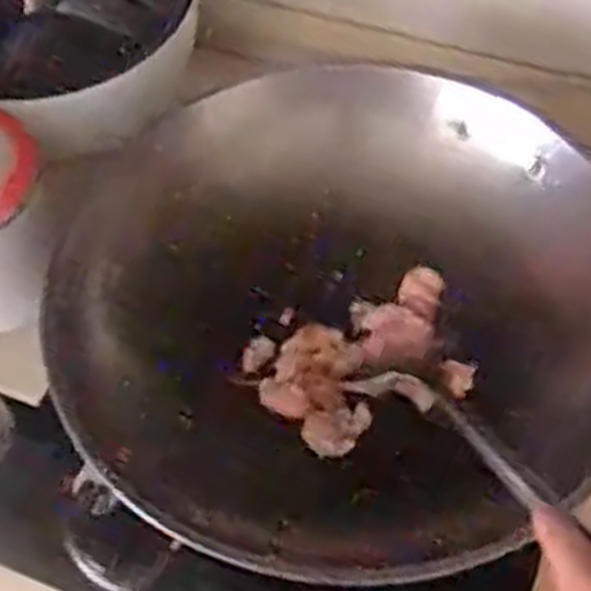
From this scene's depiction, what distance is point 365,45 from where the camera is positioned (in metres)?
0.860

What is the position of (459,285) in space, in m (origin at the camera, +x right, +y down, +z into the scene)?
(0.113, -0.007, 0.706)

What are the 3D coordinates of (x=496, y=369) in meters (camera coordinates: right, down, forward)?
(0.137, 0.051, 0.698)

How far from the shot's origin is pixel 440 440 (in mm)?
650

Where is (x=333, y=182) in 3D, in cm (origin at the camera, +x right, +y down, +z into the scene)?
(2.6, -7.8, 70.2)

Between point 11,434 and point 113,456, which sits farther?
point 11,434

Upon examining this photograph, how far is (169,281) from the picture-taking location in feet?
2.265

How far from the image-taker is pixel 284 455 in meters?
0.651

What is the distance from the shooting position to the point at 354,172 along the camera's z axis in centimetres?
70.1

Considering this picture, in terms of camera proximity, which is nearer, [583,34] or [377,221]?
[377,221]

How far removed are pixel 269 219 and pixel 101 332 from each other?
0.139m

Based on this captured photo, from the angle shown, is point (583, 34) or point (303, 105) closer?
point (303, 105)

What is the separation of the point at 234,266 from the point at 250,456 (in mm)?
134

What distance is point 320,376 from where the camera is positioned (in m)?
0.691

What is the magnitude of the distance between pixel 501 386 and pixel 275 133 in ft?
0.760

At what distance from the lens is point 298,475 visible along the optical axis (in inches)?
25.24

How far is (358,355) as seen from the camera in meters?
0.703

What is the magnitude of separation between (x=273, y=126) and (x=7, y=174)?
0.584ft

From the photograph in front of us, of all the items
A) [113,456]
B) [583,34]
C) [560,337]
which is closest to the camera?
[113,456]

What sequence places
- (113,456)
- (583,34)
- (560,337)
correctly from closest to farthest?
(113,456) < (560,337) < (583,34)

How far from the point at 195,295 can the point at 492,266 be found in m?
0.204

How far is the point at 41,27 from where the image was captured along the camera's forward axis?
0.774 metres

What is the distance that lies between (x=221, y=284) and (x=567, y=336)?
0.236 m
